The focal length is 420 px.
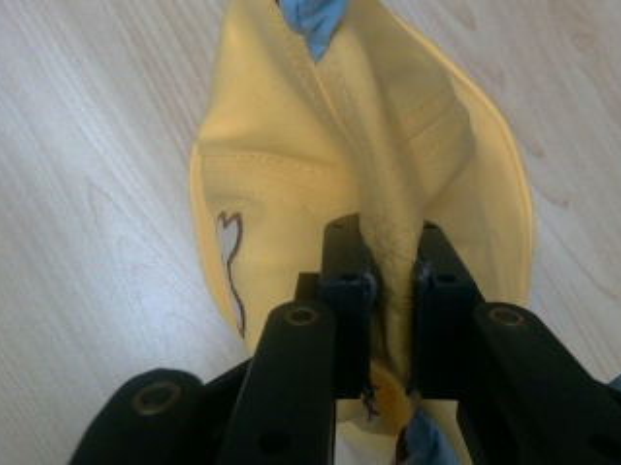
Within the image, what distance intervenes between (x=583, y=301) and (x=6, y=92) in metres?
0.333

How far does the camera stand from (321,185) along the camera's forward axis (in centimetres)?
12.5

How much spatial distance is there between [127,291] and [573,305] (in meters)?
0.252

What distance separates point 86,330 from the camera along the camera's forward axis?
22.0 centimetres

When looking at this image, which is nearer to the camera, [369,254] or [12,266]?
[369,254]

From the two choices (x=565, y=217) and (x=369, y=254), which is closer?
(x=369, y=254)

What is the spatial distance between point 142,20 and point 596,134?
0.865 feet

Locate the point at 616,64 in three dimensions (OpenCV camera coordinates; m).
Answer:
(0.185, -0.102, 0.242)

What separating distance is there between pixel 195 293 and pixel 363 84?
0.536 ft

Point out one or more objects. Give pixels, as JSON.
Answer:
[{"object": "blue tag", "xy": [315, 20]}]

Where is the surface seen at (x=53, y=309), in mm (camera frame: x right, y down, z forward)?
(-128, 38, 219)

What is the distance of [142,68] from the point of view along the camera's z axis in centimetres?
22.1

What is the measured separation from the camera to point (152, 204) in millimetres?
222

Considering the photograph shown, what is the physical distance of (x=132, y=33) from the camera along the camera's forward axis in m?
0.220

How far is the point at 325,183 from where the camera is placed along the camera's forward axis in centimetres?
12.4

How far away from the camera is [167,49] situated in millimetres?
222

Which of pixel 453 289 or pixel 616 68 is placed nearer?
pixel 453 289

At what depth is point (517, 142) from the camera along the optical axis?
0.238m
